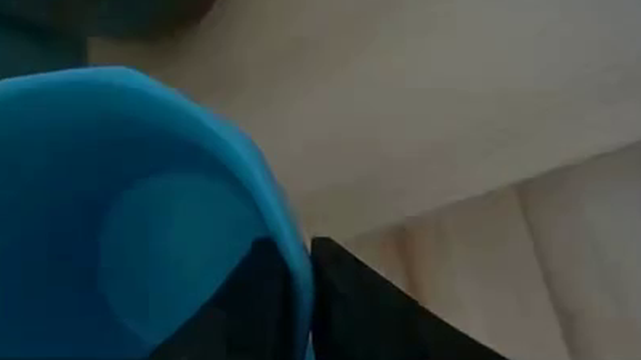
Which one is closer to the lens, pixel (x=620, y=276) or pixel (x=423, y=186), in this image?

Pixel (x=423, y=186)

Depth estimate for pixel (x=101, y=288), please.

About 14.8 cm

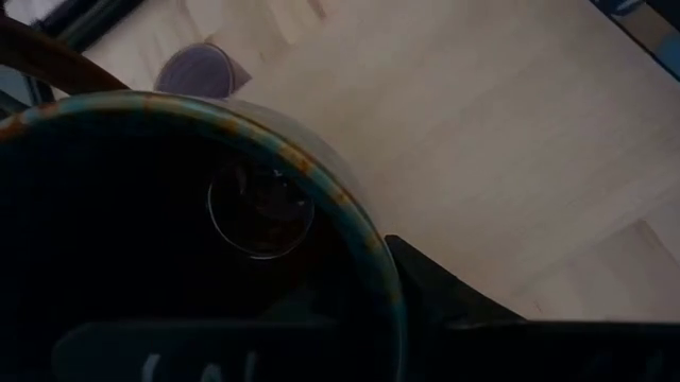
Which one is closer to the lens, pixel (x=265, y=42) or pixel (x=612, y=222), in this image?

Pixel (x=612, y=222)

Depth estimate for pixel (x=197, y=117), please.

About 7.1 cm

